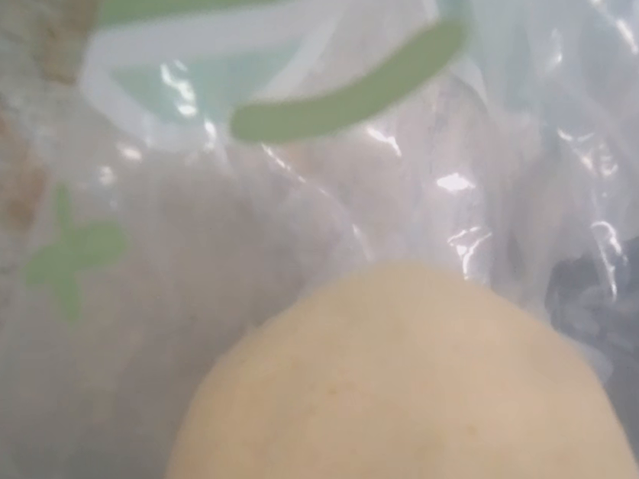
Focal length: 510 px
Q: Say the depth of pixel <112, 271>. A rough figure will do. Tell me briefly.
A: Approximately 8 cm.
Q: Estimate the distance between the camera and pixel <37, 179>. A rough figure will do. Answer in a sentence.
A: I'd say 8 cm.
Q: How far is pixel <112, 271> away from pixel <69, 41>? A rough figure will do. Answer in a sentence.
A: It's about 3 cm.
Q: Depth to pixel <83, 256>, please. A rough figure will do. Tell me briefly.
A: Close to 8 cm.
